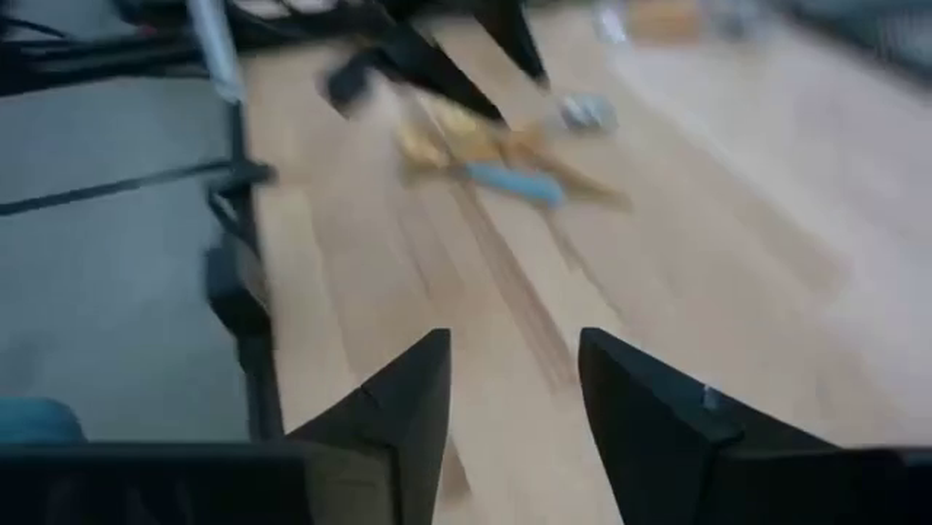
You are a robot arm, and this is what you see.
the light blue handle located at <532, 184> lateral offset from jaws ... right: 4cm
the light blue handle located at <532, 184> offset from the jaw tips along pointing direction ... 32cm
